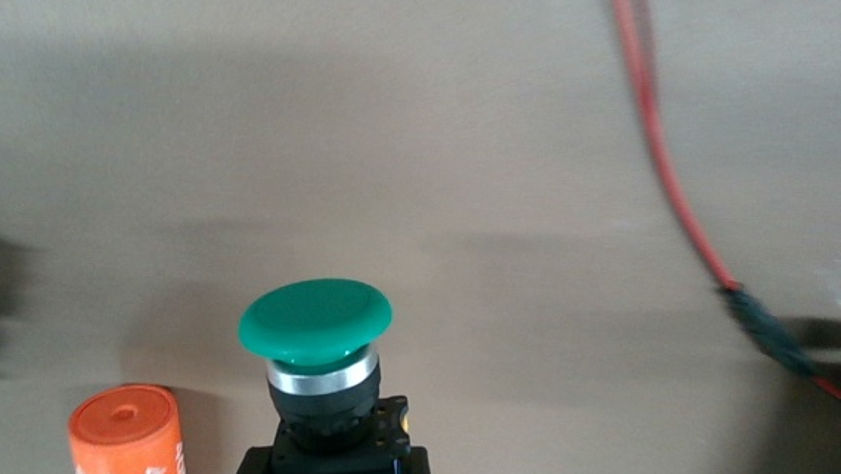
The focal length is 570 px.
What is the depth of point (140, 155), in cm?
23.3
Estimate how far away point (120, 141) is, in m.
0.23
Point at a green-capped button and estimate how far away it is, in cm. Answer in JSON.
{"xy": [307, 324], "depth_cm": 13.8}
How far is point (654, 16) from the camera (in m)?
0.20
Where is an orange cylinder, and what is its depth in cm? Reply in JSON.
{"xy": [124, 433], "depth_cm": 24.7}
